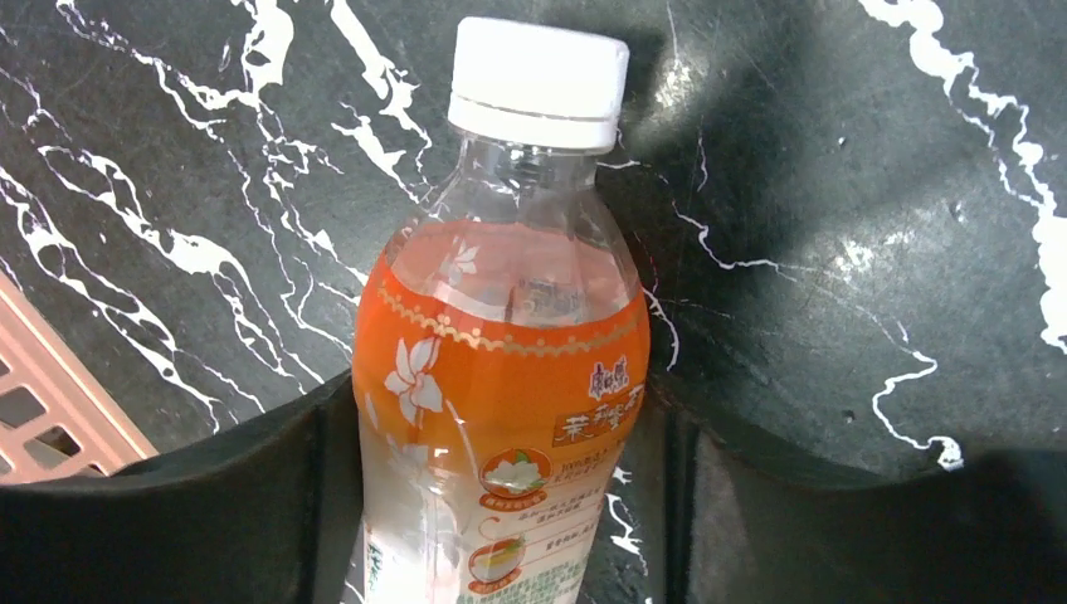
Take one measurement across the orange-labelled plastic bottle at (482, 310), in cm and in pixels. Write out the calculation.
Real span ≈ 5.8 cm
Edge pixels: (359, 310), (646, 310)
Apparent span = 646 − 359 = 287 px
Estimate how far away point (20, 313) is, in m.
0.228
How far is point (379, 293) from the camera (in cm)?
10.4
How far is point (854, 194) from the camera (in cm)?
11.8
